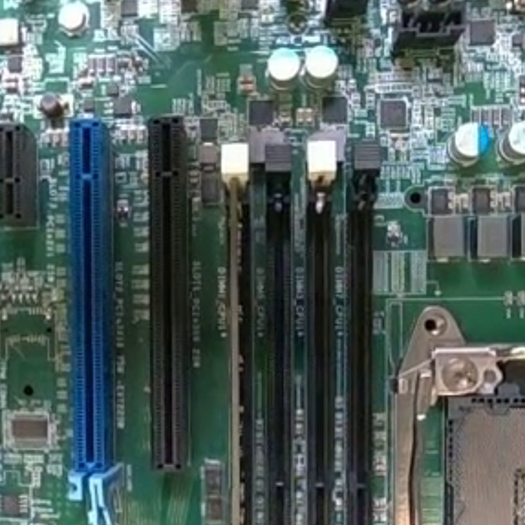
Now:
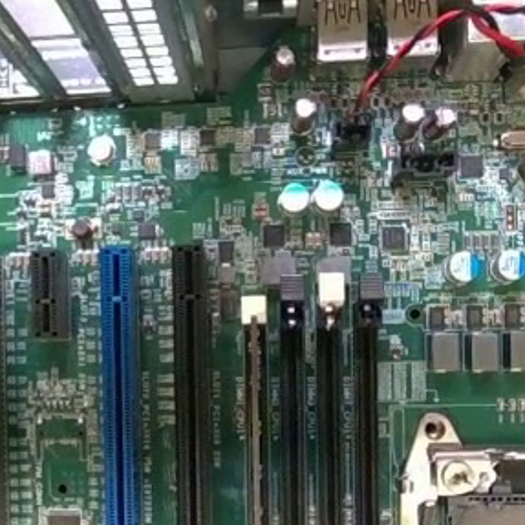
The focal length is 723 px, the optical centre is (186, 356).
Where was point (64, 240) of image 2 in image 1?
[33, 119]
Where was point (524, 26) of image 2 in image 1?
out of view
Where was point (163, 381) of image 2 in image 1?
[138, 272]
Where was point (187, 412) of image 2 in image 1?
[163, 301]
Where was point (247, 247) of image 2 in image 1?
[232, 125]
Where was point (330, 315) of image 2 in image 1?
[320, 192]
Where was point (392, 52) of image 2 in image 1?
out of view
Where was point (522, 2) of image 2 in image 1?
out of view
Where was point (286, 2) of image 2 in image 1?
out of view
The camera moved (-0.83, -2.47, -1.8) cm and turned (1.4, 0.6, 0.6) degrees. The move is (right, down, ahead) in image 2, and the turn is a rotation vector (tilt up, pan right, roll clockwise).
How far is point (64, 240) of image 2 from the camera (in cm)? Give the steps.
In image 1: (33, 119)
Lens distortion: small
Corrected for the turn = (33, 119) rotated by (-1.4, -0.6, -0.6) degrees = (24, 140)
Parallax in y = 140 - 240 = -100 px
Pixels from centre = 140 - 356 = -216 px
Depth = (focal length * move down - pixels from centre * move ahead) / parallax = (723 * (-2.47) - (-216) * (-1.8)) / (-100) = (-1785.81 - 388.8) / (-100) = -2174.61 / (-100) = 21.7 cm
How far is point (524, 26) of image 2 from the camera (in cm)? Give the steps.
In image 1: out of view, so can't triangulate
Estimated depth ~ 17.3 cm
